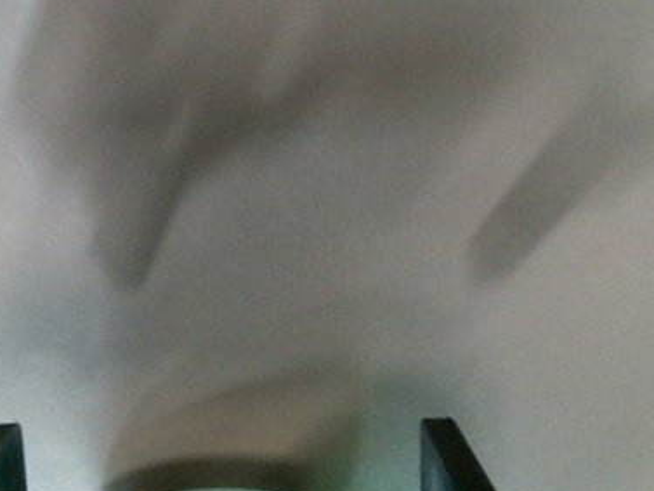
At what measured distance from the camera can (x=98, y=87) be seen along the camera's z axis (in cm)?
13.4

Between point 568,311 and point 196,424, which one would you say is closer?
point 568,311

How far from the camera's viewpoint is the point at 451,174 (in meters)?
0.155

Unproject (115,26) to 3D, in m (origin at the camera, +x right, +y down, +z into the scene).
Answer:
(-0.042, -0.043, 0.126)

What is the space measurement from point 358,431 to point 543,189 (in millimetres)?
98

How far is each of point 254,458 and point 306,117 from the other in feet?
0.413

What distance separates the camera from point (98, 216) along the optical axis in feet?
0.512

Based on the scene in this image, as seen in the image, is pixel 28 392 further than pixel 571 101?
Yes

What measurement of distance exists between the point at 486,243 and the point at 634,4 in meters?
0.063

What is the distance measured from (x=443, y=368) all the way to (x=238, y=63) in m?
0.109

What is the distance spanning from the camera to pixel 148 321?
0.590 ft

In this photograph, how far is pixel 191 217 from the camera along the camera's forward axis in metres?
0.158

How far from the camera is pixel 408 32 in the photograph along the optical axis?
0.132 m

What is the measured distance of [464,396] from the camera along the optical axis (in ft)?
0.676

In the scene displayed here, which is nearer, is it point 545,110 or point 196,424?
point 545,110

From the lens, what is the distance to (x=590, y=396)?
20.9 centimetres

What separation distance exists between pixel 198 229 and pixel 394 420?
0.092 metres

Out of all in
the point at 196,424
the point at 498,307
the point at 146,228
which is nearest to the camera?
the point at 146,228

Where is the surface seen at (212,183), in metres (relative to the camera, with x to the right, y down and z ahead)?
(-0.026, -0.014, 0.152)

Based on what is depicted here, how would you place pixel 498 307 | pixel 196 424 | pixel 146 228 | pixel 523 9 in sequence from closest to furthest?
1. pixel 523 9
2. pixel 146 228
3. pixel 498 307
4. pixel 196 424

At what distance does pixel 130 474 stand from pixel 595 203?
16.6 centimetres

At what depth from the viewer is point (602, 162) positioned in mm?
155

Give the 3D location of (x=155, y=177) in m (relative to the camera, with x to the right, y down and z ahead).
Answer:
(-0.039, -0.015, 0.150)
